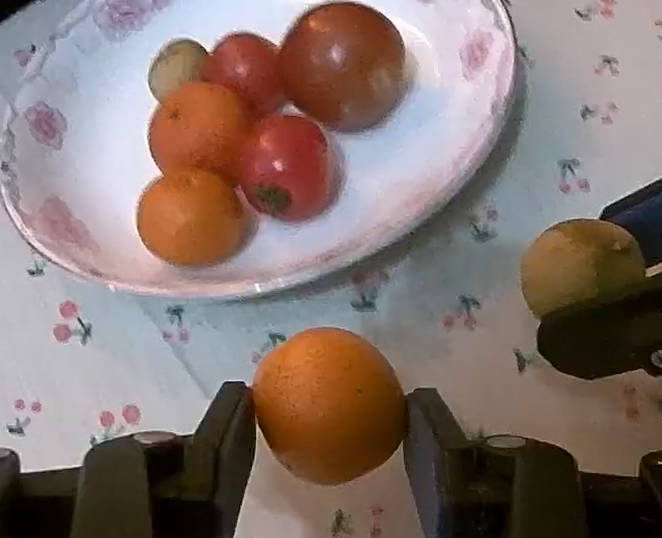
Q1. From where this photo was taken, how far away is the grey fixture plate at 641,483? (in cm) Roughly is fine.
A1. grey fixture plate not visible

